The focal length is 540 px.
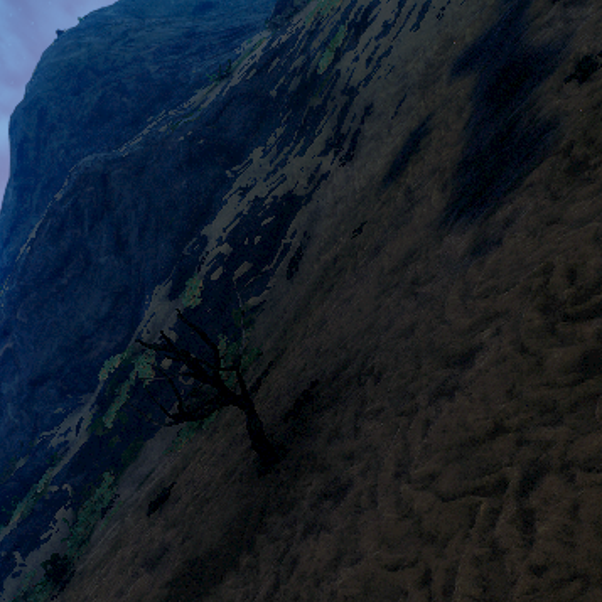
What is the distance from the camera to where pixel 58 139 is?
3652 centimetres

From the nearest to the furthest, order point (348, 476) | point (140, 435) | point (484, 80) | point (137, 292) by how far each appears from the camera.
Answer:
point (348, 476) → point (484, 80) → point (140, 435) → point (137, 292)

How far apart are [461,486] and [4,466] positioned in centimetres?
2401

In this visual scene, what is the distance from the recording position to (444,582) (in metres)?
2.49

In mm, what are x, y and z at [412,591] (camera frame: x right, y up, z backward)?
(568, -1480, -2585)

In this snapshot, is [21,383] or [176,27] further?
[176,27]

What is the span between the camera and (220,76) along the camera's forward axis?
23.3m

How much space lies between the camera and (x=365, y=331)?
21.9 feet

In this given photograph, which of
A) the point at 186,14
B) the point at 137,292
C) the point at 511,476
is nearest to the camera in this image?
the point at 511,476

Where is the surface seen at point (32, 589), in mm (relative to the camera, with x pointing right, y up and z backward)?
(-7635, -8191, -14023)

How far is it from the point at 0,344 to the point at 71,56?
83.8 feet

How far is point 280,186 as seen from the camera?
1606 cm

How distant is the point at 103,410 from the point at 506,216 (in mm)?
15752

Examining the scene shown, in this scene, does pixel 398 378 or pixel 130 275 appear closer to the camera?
pixel 398 378

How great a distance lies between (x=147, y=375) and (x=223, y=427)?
7.26m

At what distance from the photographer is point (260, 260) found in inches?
584

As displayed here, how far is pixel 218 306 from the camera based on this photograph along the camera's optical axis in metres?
15.2

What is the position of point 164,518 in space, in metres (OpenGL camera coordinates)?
(-2.17, -3.45, -8.05)

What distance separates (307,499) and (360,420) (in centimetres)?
86

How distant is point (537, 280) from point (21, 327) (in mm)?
25878

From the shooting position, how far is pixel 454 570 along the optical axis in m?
2.51

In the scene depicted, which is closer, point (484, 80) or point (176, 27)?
point (484, 80)

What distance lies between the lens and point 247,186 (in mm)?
17792
